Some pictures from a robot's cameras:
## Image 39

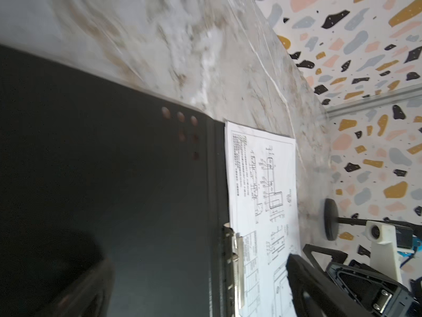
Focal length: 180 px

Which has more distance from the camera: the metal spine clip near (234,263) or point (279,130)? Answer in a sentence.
Of the pair point (279,130) and the metal spine clip near (234,263), the one farther out is point (279,130).
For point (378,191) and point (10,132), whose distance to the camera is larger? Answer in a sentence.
Ranking point (378,191) and point (10,132) by depth, the farther comes out as point (378,191).
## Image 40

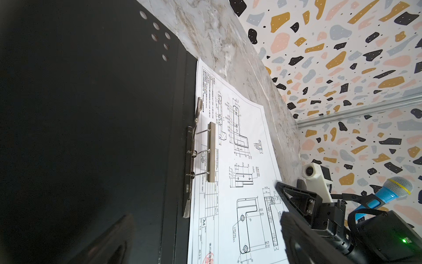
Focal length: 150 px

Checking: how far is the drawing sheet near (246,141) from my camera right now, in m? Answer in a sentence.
Judging by eye, the drawing sheet near (246,141) is 0.296 m from the camera.
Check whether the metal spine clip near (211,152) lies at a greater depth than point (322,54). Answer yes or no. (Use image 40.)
no
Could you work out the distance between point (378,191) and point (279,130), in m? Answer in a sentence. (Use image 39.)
From point (378,191) to point (279,130) it is 0.534 m.
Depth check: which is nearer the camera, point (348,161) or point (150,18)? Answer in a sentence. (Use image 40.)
Between point (348,161) and point (150,18), the one that comes first in depth is point (150,18).
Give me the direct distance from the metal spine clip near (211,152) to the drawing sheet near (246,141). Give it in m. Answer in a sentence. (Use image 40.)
The segment joining the metal spine clip near (211,152) and the drawing sheet near (246,141) has a length of 0.141 m.
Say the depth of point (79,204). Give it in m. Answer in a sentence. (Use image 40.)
The image puts point (79,204) at a depth of 0.097 m.
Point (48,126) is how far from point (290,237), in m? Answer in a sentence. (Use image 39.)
The segment joining point (290,237) and point (48,126) has a length of 0.355 m.
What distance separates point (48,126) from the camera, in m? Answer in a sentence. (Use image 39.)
Along the camera's viewing axis, point (48,126) is 0.085 m out.
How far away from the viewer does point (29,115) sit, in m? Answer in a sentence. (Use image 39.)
The z-distance from the camera to point (29,115) is 0.080 m.
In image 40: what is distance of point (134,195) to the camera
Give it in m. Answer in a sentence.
Judging by eye, point (134,195) is 0.123 m from the camera.
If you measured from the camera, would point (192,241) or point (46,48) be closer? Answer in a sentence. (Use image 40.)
Looking at point (192,241) and point (46,48), what sits nearer the lens is point (46,48).
